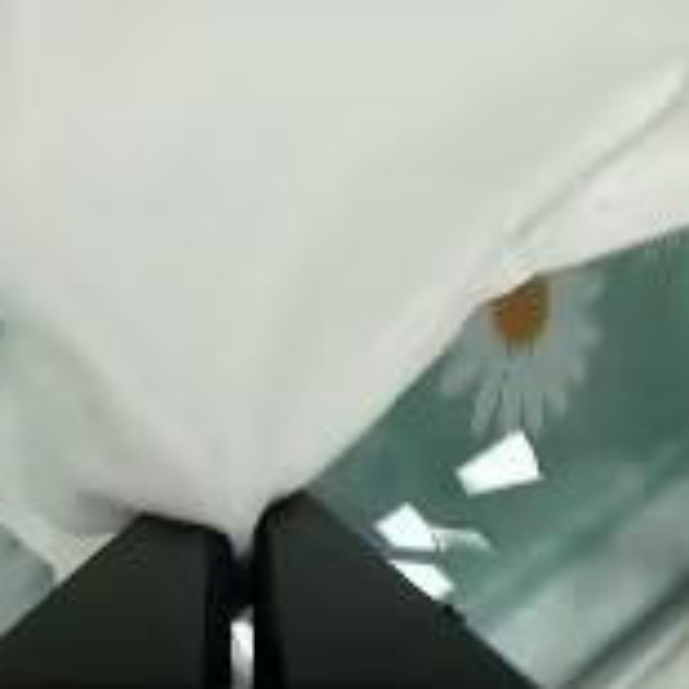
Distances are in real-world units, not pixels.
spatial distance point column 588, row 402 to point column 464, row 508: 0.101 meters
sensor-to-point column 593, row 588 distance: 0.586 meters
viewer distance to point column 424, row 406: 0.503 meters
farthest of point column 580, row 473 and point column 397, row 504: point column 580, row 473
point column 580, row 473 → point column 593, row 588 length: 0.065 meters
